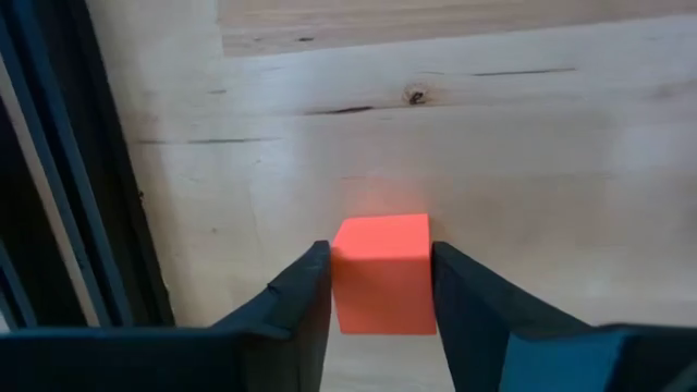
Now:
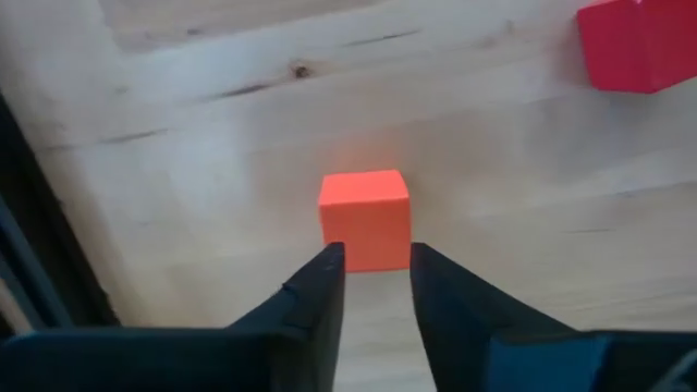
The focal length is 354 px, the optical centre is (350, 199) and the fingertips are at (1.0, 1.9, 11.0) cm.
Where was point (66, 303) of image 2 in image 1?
[129, 296]
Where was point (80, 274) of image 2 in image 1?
[146, 269]
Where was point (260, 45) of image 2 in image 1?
[379, 62]
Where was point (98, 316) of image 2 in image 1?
[156, 312]
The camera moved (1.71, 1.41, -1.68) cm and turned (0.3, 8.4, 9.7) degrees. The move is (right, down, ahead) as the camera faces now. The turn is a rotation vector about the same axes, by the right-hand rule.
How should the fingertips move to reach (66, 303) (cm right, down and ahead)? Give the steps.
Match in image 1: (129, 296)
Lens distortion: small
With the camera's turn undone = (129, 296) rotated by (-0.3, -8.4, -9.7) degrees = (72, 353)
Disparity in y = 353 - 303 = 50 px
Pixels from centre = 353 - 199 = 154 px
Depth = (focal length * move down - pixels from centre * move ahead) / disparity = (354 * 1.41 - 154 * (-1.68)) / 50 = (499.14 - (-258.72)) / 50 = 757.86 / 50 = 15.2 cm
Right of the camera ~ -12.4 cm
Down from the camera ~ 4.5 cm
Offset = (right, down, depth) - fingertips = (-12.4, 4.5, 15.2) - (1.0, 1.9, 11.0) = (-13.4, 2.6, 4.2) cm
Between the fingers? no
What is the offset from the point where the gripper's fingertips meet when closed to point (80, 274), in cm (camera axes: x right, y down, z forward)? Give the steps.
Match in image 1: (146, 269)
Lens distortion: small
With the camera's turn undone = (146, 269) rotated by (-0.3, -8.4, -9.7) degrees = (87, 320)
Disparity in y = 320 - 274 = 46 px
Pixels from centre = 320 - 199 = 121 px
Depth = (focal length * move down - pixels from centre * move ahead) / disparity = (354 * 1.41 - 121 * (-1.68)) / 46 = (499.14 - (-203.28)) / 46 = 702.42 / 46 = 15.3 cm
Right of the camera ~ -11.9 cm
Down from the camera ~ 3.3 cm
Offset = (right, down, depth) - fingertips = (-11.9, 3.3, 15.3) - (1.0, 1.9, 11.0) = (-12.9, 1.4, 4.3) cm
Between the fingers? no
